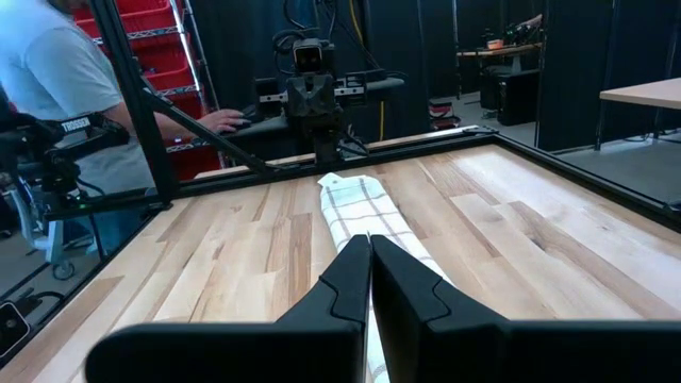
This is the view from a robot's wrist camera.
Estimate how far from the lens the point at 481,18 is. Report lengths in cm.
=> 443.3 centimetres
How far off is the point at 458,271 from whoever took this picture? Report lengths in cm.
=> 36.8 centimetres
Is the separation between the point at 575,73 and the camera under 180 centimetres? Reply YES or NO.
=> NO
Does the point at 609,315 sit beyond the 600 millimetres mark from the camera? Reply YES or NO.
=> NO
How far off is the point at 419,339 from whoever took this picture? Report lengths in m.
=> 0.062 metres
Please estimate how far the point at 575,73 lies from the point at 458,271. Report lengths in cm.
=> 349.2 centimetres
